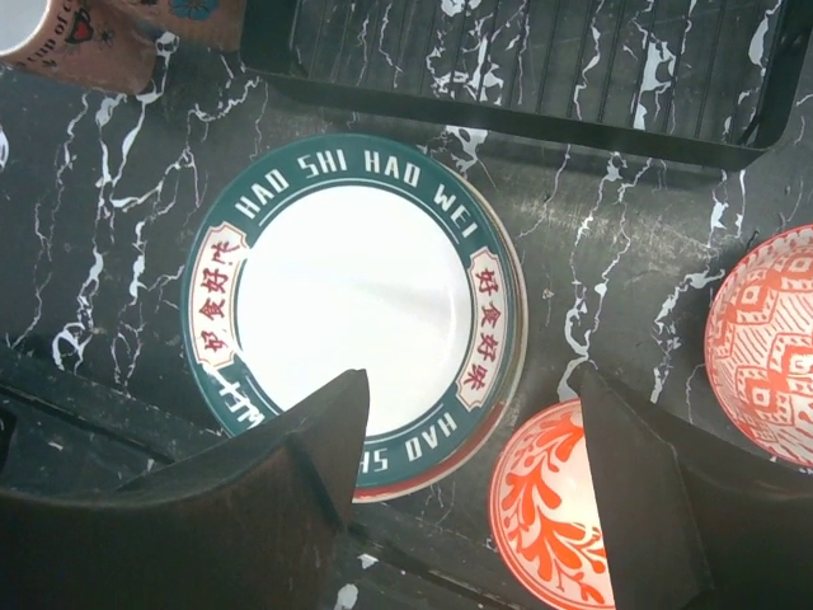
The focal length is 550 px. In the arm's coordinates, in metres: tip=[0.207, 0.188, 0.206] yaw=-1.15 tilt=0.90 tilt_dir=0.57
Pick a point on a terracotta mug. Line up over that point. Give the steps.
Terracotta mug: at (71, 41)
Spot straight below the gripper: (518, 347)
Gap right in the picture: about -0.244 m
Gap up in the picture: about 0.172 m
Picture right, in the arm's axes = (cos(yaw), sin(yaw)) = (cos(-1.15), sin(-1.15)) = (0.408, -0.913)
Picture up, in the arm's axes = (-sin(yaw), cos(yaw)) = (0.913, 0.408)
Move = gap right * picture right + gap up * picture up = -0.244 * (0.408, -0.913) + 0.172 * (0.913, 0.408) = (0.057, 0.293) m
Target = tip + move = (0.207, 0.188) + (0.057, 0.293) = (0.264, 0.481) m
Distance to move = sqrt(0.057^2 + 0.293^2) = 0.298 m
Lined up already (within 0.02 m)? 0.298 >= 0.02, so no
